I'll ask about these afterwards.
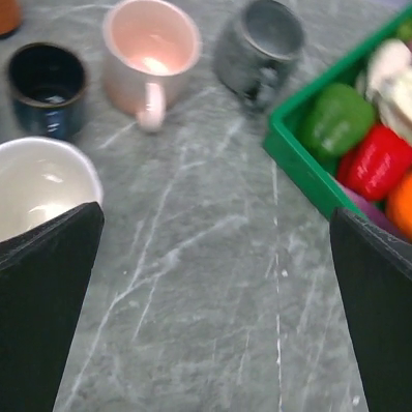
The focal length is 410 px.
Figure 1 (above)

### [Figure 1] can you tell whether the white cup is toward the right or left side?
Left.

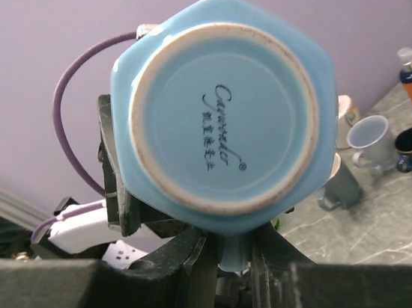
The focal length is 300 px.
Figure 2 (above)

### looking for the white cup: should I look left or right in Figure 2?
Right.

